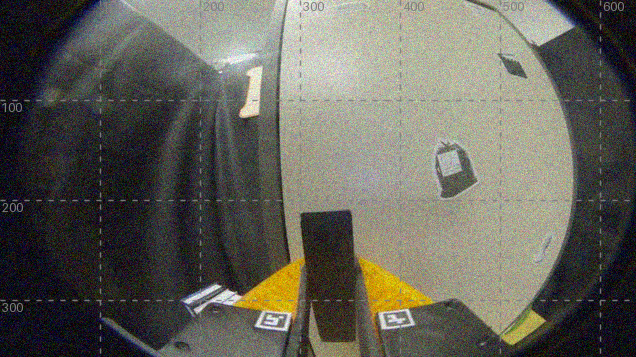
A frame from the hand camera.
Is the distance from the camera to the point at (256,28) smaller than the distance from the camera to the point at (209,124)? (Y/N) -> N
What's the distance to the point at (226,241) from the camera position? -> 799 mm
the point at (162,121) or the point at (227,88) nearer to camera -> the point at (162,121)
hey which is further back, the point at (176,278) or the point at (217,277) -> the point at (217,277)
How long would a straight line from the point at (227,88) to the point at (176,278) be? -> 1024 mm
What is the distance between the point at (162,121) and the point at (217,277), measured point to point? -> 759 mm
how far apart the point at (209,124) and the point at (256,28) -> 885 mm
